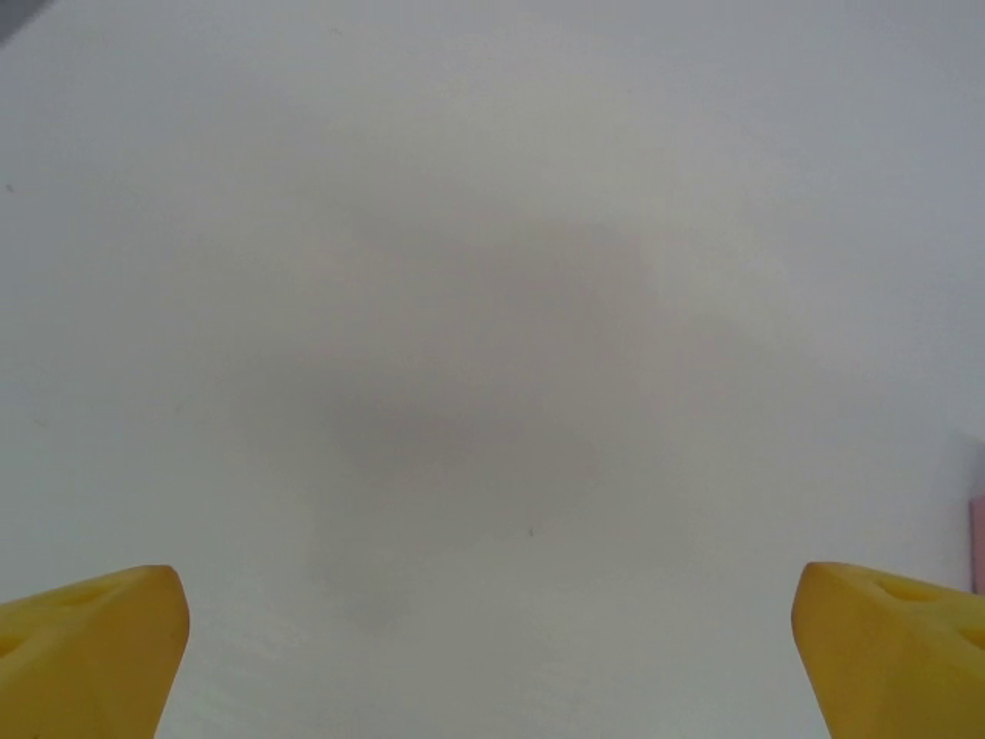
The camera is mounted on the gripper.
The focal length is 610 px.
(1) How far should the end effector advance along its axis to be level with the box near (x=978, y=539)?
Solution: That'd be 129 mm.
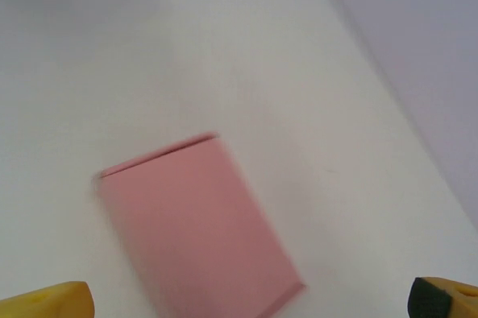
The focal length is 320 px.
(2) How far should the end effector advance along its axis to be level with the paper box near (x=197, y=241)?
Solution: That'd be 143 mm.
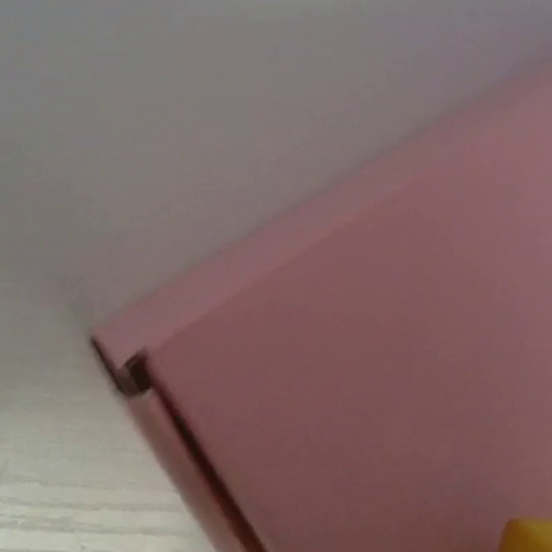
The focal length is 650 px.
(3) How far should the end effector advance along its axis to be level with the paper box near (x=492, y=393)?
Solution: That'd be 15 mm.
